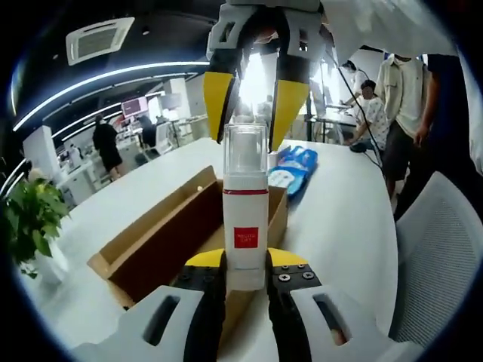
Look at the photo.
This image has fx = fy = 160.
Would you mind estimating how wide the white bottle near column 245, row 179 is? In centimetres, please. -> about 2.9 cm
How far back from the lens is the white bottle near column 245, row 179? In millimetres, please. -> about 97 mm
